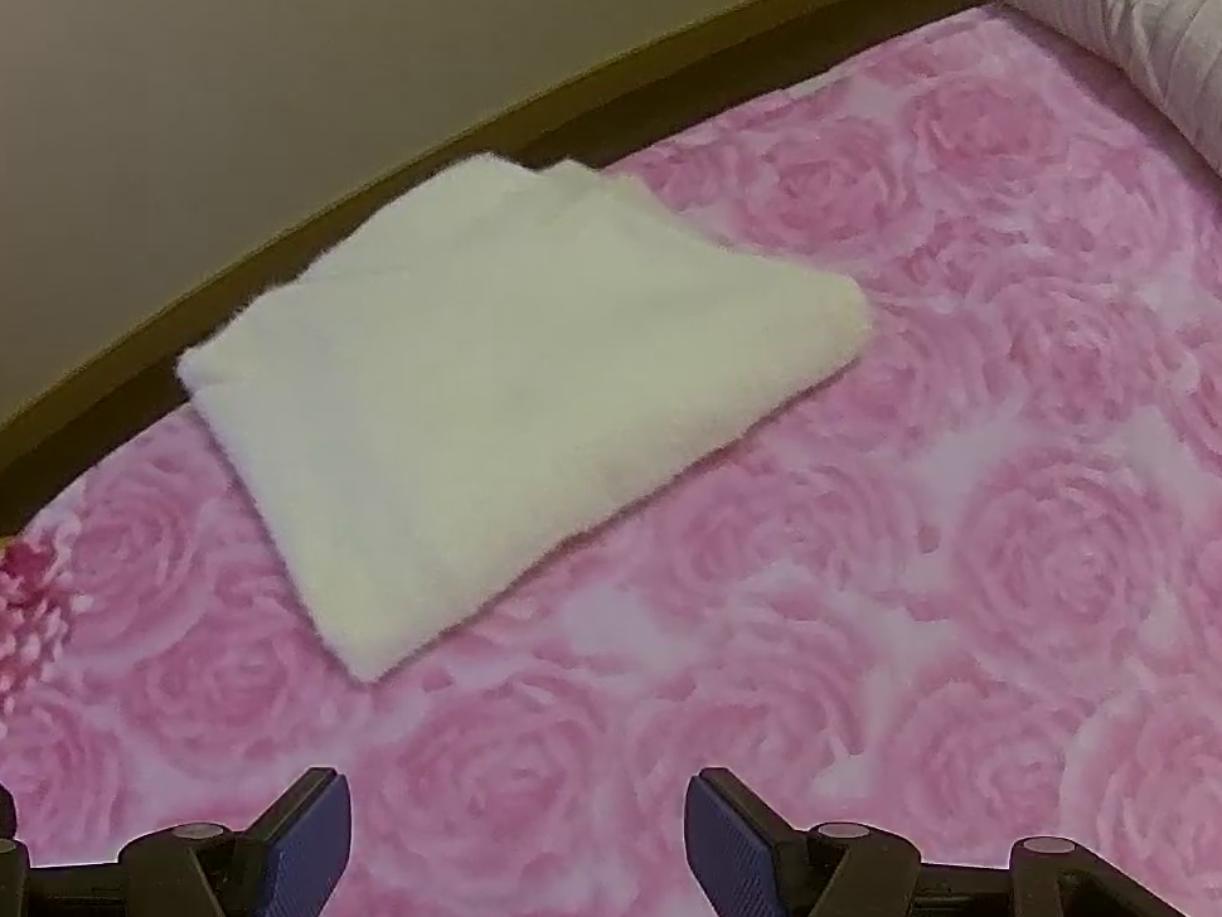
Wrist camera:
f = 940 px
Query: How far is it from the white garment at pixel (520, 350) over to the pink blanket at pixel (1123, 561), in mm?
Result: About 336 mm
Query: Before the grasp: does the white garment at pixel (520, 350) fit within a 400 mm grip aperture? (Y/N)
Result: Y
